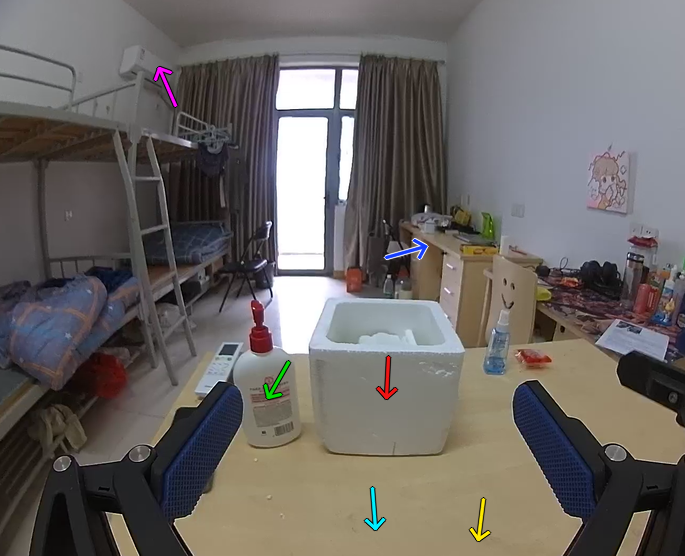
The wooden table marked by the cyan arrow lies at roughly 10.7 in from the camera.
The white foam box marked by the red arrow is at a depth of 13.9 in.
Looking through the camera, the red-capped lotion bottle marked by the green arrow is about 14.6 in away.
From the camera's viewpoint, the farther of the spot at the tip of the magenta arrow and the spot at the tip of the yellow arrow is the spot at the tip of the magenta arrow.
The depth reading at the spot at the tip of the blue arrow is 103.1 in.
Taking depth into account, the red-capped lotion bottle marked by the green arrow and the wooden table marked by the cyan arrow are 7.8 in apart.
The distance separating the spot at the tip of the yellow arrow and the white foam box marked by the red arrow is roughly 7.9 in.
